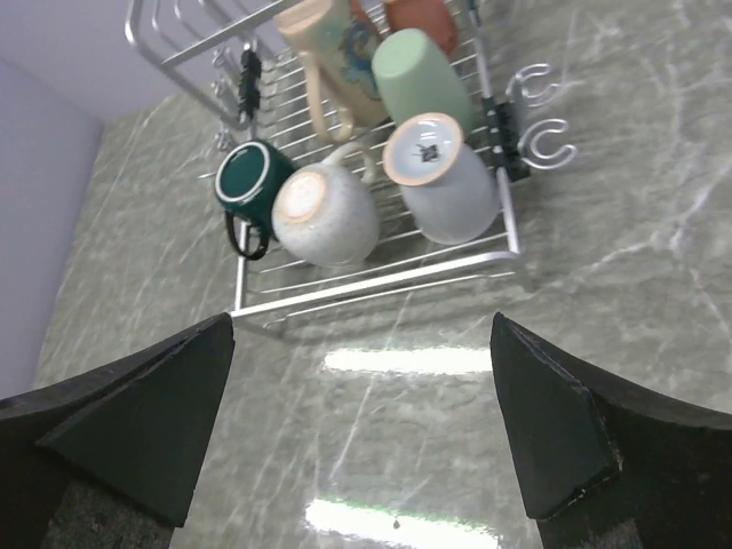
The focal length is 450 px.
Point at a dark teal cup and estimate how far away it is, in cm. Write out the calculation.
Pixel: (253, 174)
Edge pixels: (233, 247), (264, 142)
Apparent size = √((264 − 233)² + (247 − 142)²) = 109 px
True size ≈ 11.4 cm
Depth = focal length × true size / apparent size = 450 × 11.4 / 109 = 47.1 cm
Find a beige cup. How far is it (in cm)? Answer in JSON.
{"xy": [334, 39], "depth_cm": 41.2}
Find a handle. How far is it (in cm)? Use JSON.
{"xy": [313, 79], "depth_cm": 43.7}
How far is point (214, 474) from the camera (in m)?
0.520
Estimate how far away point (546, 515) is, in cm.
9.9
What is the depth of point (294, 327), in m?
0.531
